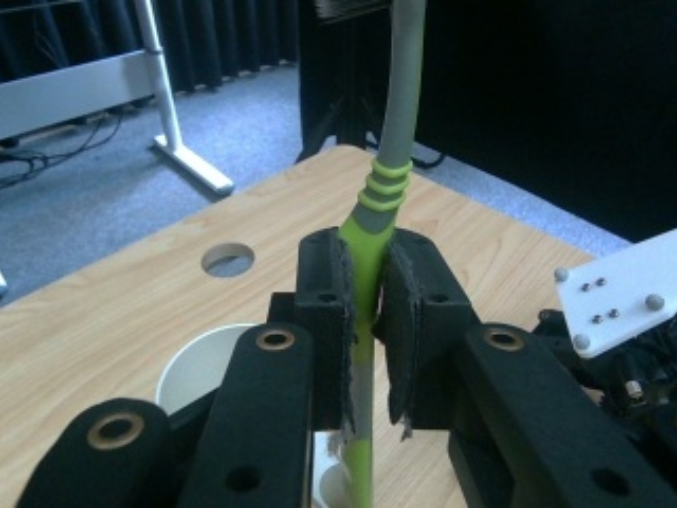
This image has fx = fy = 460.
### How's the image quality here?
Usable but slightly soft and grainy.

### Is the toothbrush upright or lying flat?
It's roughly upright.

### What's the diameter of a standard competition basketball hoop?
A standard basketball hoop is about 45 cm (18 inches) in inner diameter.

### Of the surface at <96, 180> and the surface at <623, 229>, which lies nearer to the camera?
surface at <623, 229>

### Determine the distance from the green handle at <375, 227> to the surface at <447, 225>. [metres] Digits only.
0.39

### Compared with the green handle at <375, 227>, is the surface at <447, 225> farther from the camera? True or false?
true

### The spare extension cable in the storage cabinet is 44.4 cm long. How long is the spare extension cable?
The spare extension cable is 44.4 cm long.

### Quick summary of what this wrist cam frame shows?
A black two-finger gripper is around a green and grey toothbrush above a light wood table, with a white round container and a white plate-like part nearby.

